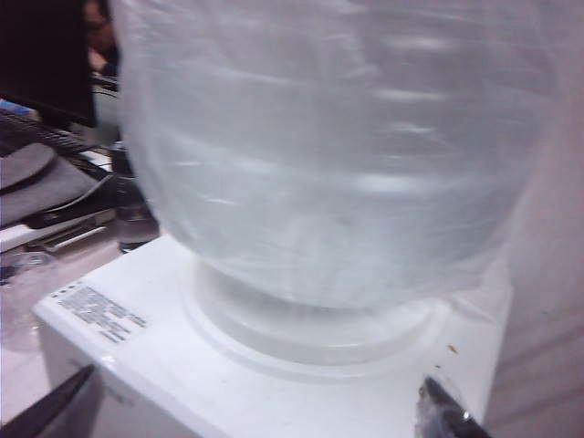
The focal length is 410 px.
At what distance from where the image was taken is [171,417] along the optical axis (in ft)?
0.772

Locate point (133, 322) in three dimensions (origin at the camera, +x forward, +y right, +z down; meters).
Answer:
(0.289, -0.113, 0.073)

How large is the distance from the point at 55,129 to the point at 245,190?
1.054 meters

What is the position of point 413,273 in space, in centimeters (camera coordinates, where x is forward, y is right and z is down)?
(21.9, 6.1, 2.9)

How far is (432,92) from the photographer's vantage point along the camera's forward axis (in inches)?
6.33

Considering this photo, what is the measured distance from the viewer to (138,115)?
0.204 m

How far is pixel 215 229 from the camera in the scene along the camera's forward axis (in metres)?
0.205

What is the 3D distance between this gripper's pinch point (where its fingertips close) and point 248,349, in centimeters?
18.5

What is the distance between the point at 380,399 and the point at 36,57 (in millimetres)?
1001

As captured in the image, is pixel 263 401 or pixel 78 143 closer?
pixel 263 401

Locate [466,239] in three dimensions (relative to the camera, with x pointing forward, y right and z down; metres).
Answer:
(0.215, 0.087, 0.011)

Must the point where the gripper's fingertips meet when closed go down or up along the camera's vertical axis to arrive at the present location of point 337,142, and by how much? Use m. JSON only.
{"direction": "up", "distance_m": 0.068}

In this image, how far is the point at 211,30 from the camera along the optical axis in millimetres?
166

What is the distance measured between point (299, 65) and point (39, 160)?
80.8cm

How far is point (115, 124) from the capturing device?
1028 mm

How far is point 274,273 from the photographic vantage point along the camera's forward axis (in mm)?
217

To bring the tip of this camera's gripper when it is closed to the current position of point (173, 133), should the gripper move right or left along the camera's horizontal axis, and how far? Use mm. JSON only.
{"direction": "left", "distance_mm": 48}

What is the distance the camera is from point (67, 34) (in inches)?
32.19

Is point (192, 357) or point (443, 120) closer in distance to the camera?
point (443, 120)

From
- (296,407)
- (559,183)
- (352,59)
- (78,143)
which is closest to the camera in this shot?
(352,59)

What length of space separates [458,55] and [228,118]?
0.307 ft

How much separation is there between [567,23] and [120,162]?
63.5cm

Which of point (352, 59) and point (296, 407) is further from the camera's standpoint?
point (296, 407)

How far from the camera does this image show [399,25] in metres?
0.147

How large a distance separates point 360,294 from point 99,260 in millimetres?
599

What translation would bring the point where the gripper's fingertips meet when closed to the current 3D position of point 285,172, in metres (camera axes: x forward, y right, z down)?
(0.085, 0.004, -0.057)

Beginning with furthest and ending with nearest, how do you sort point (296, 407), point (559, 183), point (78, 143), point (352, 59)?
point (78, 143)
point (559, 183)
point (296, 407)
point (352, 59)
